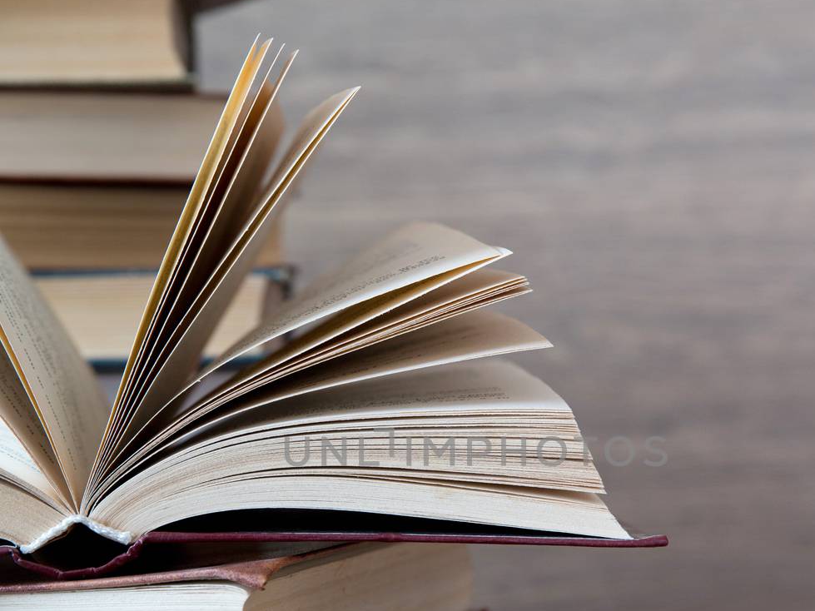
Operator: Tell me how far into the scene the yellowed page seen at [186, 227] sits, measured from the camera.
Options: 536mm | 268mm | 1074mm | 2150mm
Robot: 536mm
